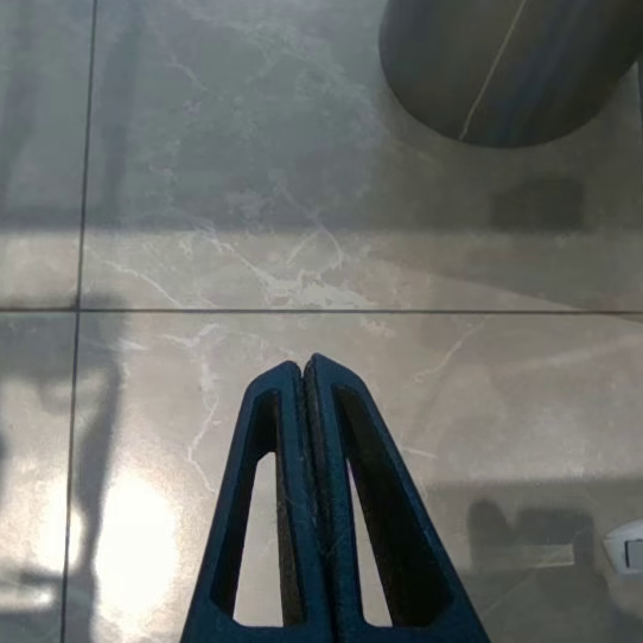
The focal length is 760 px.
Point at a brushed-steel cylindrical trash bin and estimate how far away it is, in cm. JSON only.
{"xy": [505, 55], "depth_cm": 56.2}
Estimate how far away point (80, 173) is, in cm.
68.1
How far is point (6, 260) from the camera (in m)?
0.672
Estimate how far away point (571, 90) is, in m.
0.598
